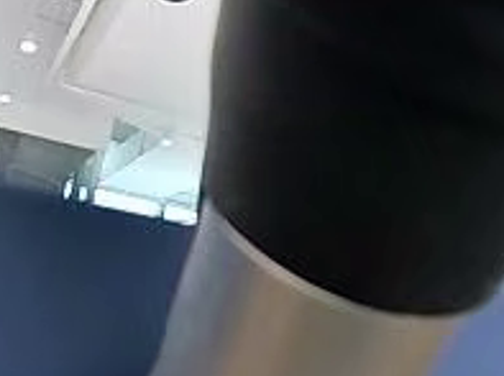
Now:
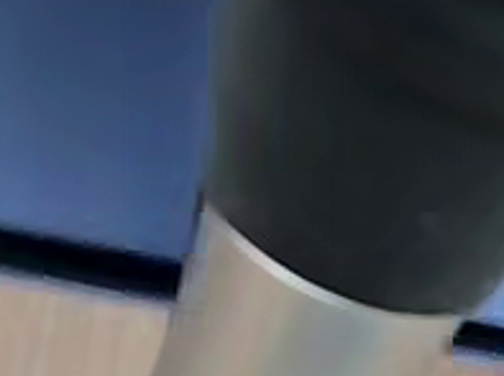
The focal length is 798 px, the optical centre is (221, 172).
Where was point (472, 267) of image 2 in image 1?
on the gripper
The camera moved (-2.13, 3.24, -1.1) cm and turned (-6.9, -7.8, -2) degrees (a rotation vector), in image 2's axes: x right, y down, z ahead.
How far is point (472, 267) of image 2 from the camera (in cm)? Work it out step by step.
In image 1: it moves with the camera, so can't triangulate
Depth ≈ 7.8 cm
